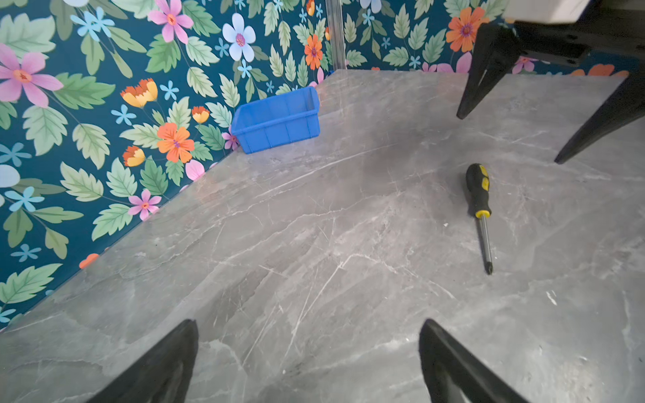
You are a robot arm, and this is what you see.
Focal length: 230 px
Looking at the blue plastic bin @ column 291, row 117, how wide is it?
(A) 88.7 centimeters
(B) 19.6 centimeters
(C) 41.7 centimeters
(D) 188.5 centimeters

(B) 19.6 centimeters

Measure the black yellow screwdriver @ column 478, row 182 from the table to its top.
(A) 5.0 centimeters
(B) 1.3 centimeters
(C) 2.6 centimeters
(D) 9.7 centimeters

(C) 2.6 centimeters

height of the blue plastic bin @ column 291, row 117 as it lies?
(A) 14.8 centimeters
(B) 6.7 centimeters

(B) 6.7 centimeters

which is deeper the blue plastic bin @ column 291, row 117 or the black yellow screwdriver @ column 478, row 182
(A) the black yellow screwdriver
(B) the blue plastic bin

(B) the blue plastic bin

